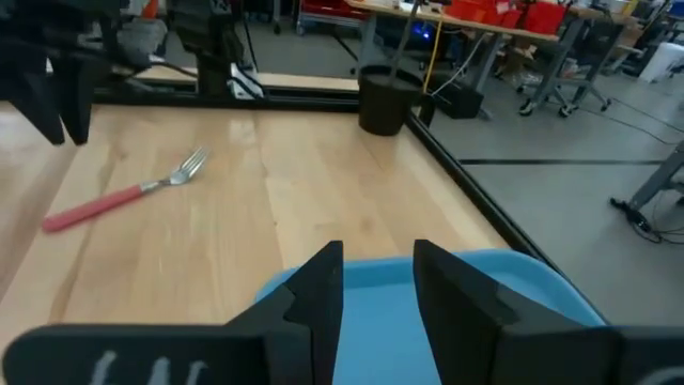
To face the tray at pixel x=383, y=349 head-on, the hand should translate one inch right and seven inches down.
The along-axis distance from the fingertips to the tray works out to six inches.
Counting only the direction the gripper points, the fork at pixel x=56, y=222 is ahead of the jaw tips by eight inches.
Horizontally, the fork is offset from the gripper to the left.
